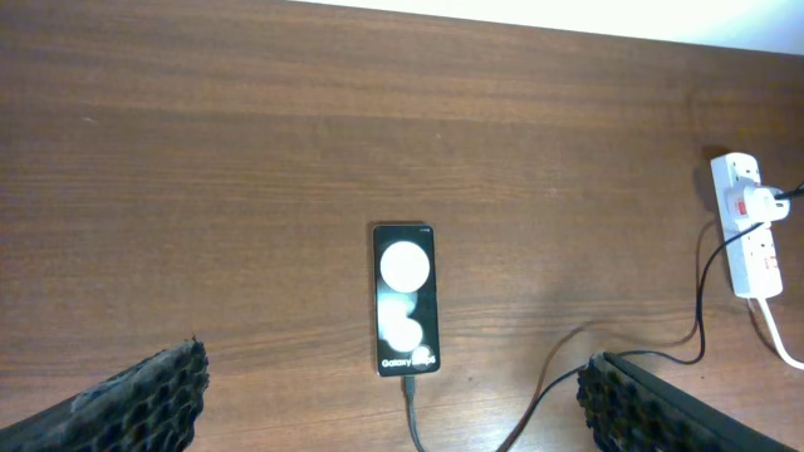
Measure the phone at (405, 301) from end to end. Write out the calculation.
True size: about 16.4 cm
Endpoints: (401, 225), (409, 374)
Size in pixels = sqrt((409 - 401)^2 + (374 - 225)^2) = 149 px
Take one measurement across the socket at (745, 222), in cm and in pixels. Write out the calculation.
True size: about 20.6 cm
Endpoints: (733, 154), (759, 297)
Size in pixels = sqrt((759 - 733)^2 + (297 - 154)^2) = 145 px
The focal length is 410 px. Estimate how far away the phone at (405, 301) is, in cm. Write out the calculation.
Depth = focal length * true size / size in pixels = 410 * 16.4 / 149 = 45.1 cm
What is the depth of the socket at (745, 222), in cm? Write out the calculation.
Depth = focal length * true size / size in pixels = 410 * 20.6 / 145 = 58.2 cm
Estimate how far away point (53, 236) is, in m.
0.391
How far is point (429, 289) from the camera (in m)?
0.465
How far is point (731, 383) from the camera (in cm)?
54.7
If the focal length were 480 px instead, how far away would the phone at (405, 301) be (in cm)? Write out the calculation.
Depth = focal length * true size / size in pixels = 480 * 16.4 / 149 = 52.8 cm
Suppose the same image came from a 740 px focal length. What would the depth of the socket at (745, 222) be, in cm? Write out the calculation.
Depth = focal length * true size / size in pixels = 740 * 20.6 / 145 = 105.1 cm
